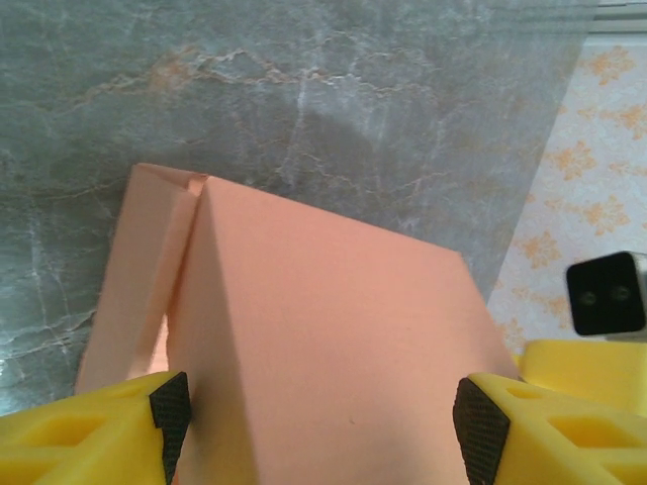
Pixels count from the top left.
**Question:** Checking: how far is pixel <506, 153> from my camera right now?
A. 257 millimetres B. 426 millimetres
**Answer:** B. 426 millimetres

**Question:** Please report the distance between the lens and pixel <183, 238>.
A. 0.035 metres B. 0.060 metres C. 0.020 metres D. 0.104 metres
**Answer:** D. 0.104 metres

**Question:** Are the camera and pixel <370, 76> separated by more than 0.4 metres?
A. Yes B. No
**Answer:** B. No

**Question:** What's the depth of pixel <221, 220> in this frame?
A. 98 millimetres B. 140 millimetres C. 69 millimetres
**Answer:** A. 98 millimetres

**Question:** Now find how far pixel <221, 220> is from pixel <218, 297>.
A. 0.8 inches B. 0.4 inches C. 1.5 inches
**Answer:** A. 0.8 inches

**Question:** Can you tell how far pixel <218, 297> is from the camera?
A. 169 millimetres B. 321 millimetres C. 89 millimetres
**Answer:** C. 89 millimetres

